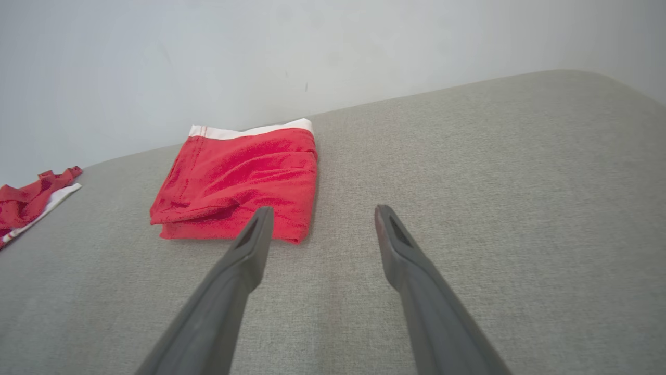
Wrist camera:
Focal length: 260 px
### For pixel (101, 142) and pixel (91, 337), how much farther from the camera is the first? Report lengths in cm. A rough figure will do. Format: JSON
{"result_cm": 47}

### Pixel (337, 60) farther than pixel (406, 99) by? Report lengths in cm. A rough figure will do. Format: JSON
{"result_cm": 12}

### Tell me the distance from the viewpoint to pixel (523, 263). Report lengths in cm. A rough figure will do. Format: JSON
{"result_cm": 17}

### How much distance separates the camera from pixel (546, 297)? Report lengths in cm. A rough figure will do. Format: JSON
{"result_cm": 15}

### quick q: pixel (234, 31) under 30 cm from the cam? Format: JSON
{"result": false}

